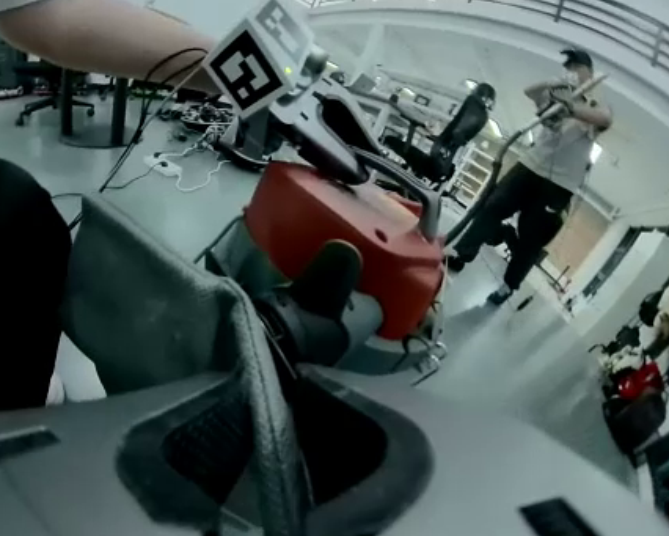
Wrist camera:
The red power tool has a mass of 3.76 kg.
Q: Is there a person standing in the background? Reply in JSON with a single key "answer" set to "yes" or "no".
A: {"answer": "yes"}
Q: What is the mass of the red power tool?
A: 3.76 kg
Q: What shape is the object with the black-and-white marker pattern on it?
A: It is shaped like a cube.
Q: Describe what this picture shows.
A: A tilted wide-angle view of a large indoor workspace shows a red power tool with a grey fabric bag in the foreground, a cube with a black-and-white marker above it, and a person in a cap standing behind.
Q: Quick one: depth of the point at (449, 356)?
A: ~82.7cm
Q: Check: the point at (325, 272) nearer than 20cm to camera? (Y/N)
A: Y
